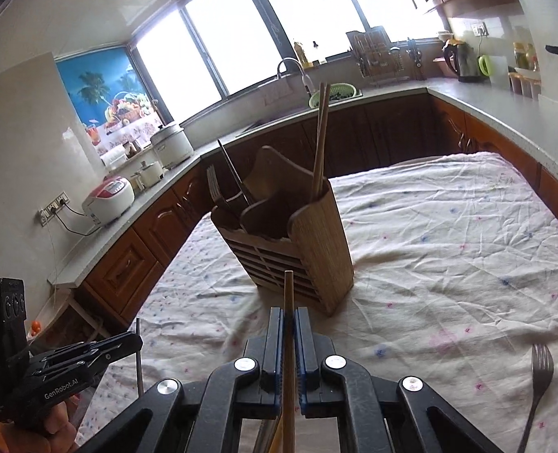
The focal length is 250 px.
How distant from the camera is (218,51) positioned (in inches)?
69.74

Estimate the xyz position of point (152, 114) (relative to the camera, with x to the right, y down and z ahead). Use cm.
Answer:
(-122.5, -112.5, 206.7)

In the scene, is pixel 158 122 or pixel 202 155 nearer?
pixel 202 155

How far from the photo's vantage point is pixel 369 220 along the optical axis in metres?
0.392

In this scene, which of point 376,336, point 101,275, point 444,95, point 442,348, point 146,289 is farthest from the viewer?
point 146,289

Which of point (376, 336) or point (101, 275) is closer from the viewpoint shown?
point (376, 336)

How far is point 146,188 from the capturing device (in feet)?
4.776

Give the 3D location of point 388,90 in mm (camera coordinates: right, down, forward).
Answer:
(570, -739, 1107)

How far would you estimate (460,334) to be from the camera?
18.3cm

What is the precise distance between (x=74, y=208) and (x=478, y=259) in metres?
1.817

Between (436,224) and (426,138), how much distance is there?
107.5 cm

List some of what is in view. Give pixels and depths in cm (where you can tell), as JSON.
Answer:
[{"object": "wooden chopstick", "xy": [289, 296]}, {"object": "fork", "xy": [537, 389]}, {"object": "kettle", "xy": [463, 61]}, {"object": "table", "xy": [463, 235], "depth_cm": 27.7}, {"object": "holder", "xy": [292, 247], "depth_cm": 22.9}]

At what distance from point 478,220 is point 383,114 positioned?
105.0cm

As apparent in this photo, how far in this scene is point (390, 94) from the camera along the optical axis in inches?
41.38

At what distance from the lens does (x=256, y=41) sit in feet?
5.433

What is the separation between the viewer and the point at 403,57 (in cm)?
116.6

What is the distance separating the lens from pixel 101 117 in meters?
1.532
